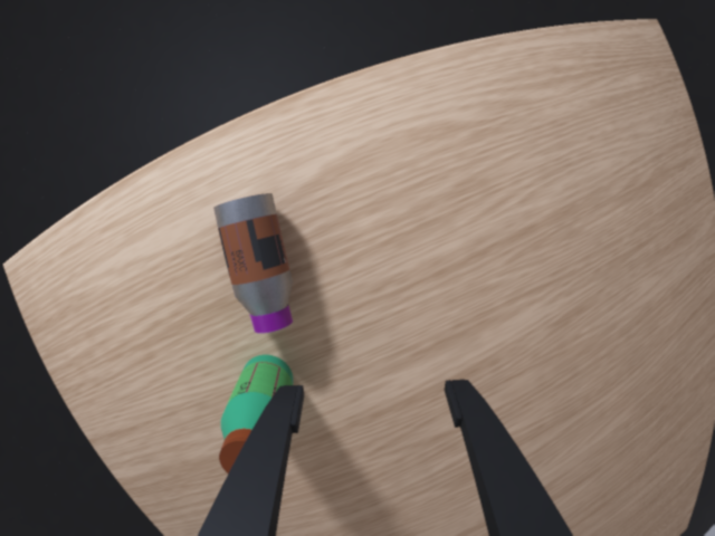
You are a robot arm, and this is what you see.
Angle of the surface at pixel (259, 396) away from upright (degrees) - 1°
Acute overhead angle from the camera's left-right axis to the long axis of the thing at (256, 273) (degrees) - 78°
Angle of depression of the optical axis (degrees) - 80°
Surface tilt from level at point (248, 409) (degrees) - 69°
